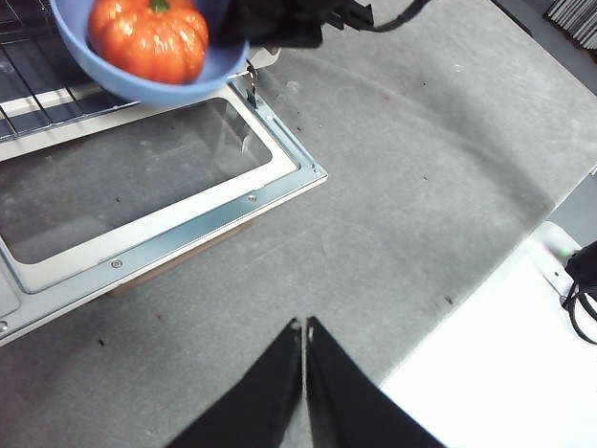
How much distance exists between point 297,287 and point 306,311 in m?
0.024

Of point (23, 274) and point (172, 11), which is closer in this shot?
point (23, 274)

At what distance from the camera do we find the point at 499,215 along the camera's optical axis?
1.786ft

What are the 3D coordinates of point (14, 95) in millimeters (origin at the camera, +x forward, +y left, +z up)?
(375, 242, 110)

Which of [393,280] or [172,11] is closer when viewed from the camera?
[172,11]

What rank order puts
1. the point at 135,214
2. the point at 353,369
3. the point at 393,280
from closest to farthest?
1. the point at 353,369
2. the point at 135,214
3. the point at 393,280

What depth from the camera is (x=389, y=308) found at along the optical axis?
16.38 inches

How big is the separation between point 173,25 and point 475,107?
1.633ft

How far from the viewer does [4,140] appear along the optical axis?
0.344 m

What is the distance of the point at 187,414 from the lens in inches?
12.26

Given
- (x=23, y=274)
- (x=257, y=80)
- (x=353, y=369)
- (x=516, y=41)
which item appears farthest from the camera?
(x=516, y=41)

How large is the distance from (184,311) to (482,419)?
27.9 centimetres

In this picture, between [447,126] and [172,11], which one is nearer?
[172,11]

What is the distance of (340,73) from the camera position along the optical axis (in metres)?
0.587

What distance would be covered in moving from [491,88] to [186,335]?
622 mm

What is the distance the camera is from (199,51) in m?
0.330

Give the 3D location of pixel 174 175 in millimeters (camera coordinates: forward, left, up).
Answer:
(412, 117, 46)

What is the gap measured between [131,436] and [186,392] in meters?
0.044

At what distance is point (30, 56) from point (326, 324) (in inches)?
14.24

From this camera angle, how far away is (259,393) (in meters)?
0.082

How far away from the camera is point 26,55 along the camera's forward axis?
1.312ft

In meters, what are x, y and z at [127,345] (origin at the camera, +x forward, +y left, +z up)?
(0.322, 0.125, -0.089)

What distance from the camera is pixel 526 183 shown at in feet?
1.971
